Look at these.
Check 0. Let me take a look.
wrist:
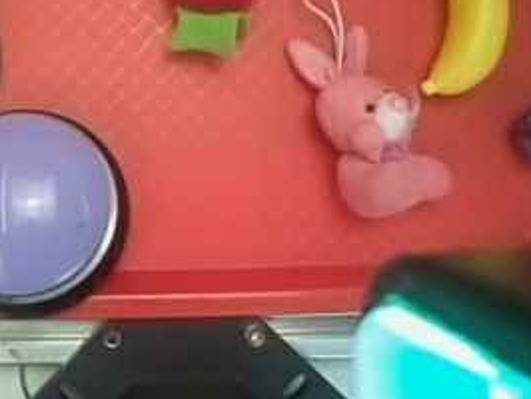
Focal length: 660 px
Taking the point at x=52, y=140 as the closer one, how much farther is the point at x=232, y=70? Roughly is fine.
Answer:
Approx. 5cm
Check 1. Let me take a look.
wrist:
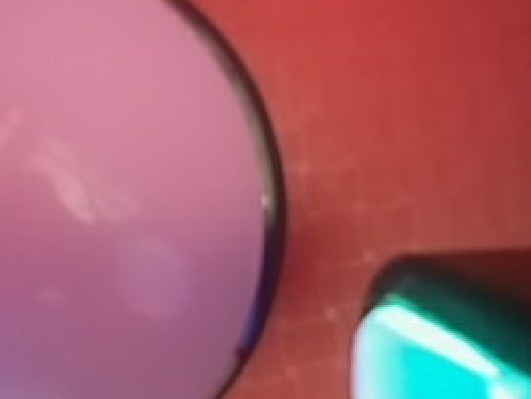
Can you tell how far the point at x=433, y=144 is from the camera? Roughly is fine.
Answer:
Approx. 12cm
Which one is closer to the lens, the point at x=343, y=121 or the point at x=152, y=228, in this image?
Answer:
The point at x=152, y=228
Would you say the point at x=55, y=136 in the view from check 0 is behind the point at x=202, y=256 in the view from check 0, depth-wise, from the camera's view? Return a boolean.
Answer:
False
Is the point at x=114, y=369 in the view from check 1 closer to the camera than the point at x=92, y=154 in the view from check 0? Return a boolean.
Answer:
True
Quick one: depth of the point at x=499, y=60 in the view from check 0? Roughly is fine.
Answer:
Approx. 33cm
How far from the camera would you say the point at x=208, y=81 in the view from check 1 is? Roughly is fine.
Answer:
Approx. 8cm
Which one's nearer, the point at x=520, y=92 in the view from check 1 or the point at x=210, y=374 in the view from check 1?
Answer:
The point at x=210, y=374 in the view from check 1
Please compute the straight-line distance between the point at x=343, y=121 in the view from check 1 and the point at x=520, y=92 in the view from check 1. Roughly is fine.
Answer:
Approx. 3cm
